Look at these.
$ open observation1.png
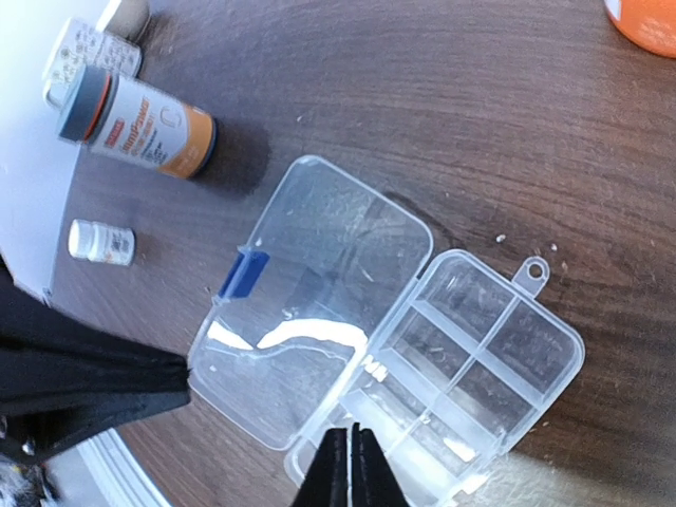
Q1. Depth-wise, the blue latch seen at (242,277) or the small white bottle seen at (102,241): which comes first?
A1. blue latch

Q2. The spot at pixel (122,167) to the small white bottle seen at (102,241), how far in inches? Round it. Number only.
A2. 5

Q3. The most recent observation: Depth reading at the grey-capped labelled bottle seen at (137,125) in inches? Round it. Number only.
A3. 7

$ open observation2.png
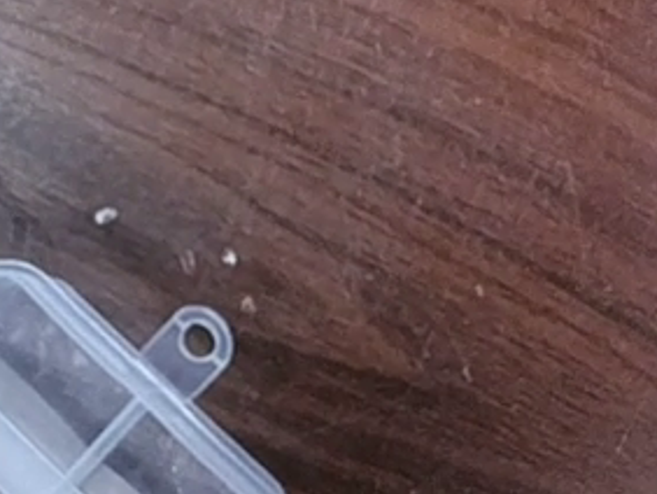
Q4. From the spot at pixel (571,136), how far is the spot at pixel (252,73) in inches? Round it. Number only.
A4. 2

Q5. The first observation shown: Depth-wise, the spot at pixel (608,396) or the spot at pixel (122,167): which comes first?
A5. spot at pixel (608,396)

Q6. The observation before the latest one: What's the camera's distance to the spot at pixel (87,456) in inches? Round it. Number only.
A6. 13

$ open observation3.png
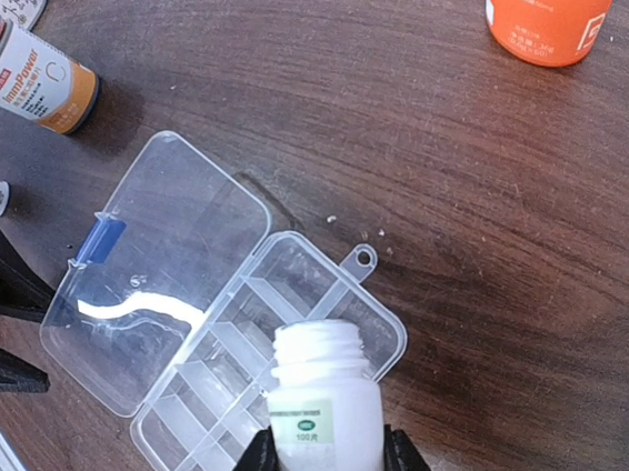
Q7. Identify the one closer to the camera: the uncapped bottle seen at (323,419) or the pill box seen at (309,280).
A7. uncapped bottle

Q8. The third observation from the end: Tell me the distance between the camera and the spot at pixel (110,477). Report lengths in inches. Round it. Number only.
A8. 12

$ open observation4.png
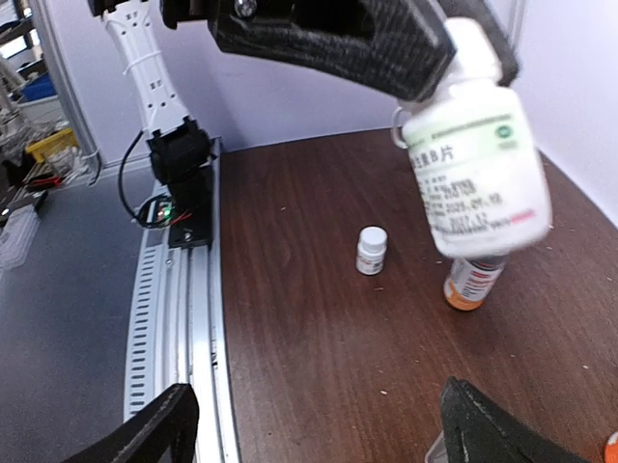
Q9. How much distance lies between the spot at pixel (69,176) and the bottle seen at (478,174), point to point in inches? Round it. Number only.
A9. 33

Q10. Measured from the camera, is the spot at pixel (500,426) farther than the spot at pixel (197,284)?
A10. No.

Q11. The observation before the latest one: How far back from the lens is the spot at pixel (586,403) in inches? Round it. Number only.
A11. 4

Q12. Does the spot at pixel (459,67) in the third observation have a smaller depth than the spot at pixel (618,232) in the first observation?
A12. No.

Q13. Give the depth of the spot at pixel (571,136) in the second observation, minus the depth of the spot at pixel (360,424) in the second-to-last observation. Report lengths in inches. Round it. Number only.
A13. 2

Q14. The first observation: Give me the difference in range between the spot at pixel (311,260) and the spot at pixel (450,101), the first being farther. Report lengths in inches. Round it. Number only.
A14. 1

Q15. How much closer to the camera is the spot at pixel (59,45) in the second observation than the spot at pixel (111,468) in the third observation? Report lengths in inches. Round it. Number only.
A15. 2

